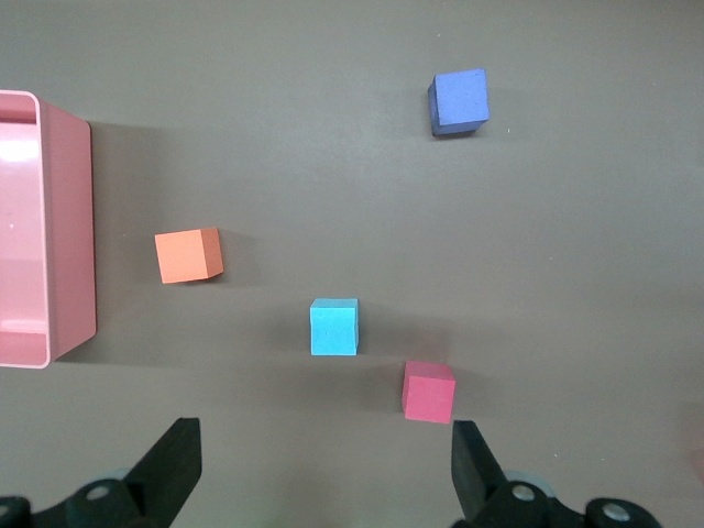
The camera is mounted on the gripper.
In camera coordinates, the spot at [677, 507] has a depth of 0.614 m.
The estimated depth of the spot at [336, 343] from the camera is 0.532 m.
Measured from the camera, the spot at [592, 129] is 0.552 m away.
